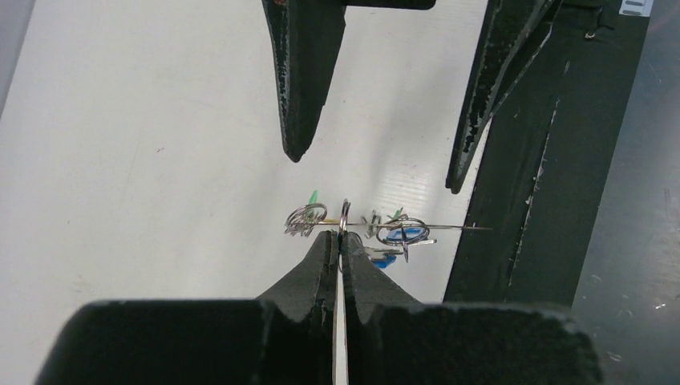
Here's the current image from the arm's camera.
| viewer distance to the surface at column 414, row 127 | 408 millimeters |
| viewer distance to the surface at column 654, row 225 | 355 millimeters |
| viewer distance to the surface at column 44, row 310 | 492 millimeters |
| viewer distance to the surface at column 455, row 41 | 406 millimeters |
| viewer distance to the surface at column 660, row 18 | 368 millimeters |
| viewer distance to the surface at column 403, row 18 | 419 millimeters |
